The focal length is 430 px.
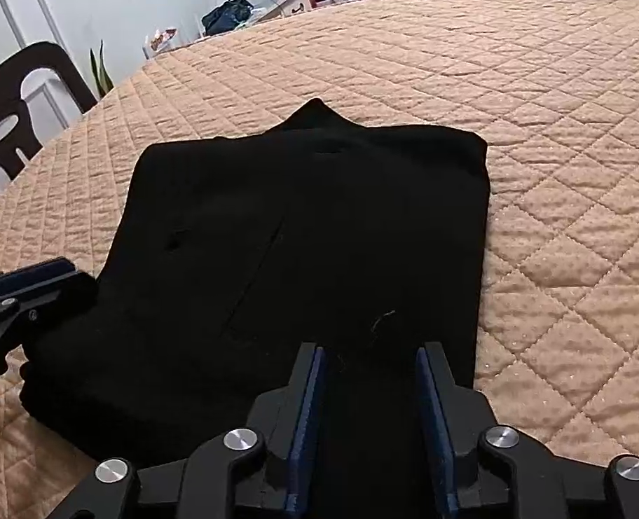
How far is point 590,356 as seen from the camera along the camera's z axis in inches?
5.01

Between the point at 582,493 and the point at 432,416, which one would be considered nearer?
the point at 582,493

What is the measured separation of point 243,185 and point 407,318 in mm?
110

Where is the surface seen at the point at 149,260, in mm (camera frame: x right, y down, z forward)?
(-84, 1, 200)

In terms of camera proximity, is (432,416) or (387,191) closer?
(432,416)

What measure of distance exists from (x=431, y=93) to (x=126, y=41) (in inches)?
81.16

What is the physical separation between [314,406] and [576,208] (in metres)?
0.156

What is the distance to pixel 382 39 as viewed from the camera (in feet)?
1.358

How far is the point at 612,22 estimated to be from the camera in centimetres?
31.6

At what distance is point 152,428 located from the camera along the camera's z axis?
0.134 m

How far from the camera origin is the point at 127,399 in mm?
144

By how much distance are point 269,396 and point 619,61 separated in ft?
1.171

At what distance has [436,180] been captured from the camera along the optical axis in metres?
0.184

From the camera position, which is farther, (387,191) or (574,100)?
(574,100)

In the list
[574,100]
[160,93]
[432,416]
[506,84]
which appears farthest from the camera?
[160,93]

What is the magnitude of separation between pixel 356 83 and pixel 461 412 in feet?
1.029

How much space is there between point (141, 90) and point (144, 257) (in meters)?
0.491

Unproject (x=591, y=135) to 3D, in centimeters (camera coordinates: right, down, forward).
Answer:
(15.7, -7.3, 20.7)

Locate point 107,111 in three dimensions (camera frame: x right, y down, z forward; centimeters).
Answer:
(-33.3, -22.4, 58.1)

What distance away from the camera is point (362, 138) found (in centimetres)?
20.6

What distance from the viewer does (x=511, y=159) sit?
214mm

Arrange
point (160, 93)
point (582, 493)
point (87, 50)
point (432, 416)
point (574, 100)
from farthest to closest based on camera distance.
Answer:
point (87, 50) → point (160, 93) → point (574, 100) → point (432, 416) → point (582, 493)

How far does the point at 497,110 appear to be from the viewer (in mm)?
250
